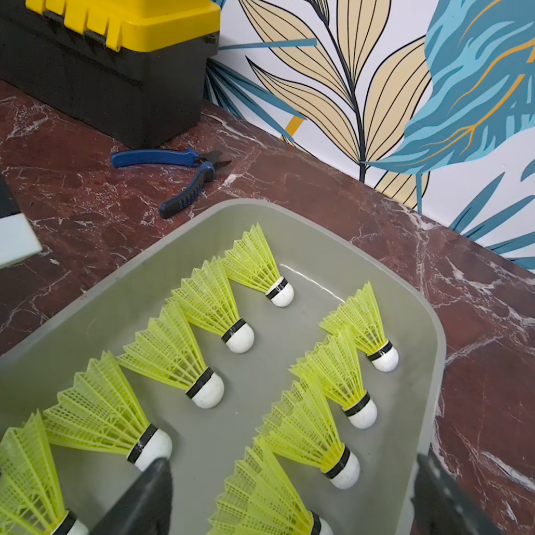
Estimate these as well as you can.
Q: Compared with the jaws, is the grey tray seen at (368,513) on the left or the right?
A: Right.
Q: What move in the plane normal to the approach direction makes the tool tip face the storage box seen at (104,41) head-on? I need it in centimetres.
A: Left by 20.2 cm, then up by 12.9 cm.
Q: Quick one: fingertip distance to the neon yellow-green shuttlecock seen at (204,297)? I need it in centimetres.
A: Around 22.2 cm.
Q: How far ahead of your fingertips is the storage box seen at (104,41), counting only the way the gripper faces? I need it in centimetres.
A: Around 37.0 cm.
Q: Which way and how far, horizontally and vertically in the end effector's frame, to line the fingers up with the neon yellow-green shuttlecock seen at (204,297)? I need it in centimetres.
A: Left by 7.7 cm, then down by 6.3 cm.
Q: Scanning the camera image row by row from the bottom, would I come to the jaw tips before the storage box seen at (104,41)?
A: Yes.
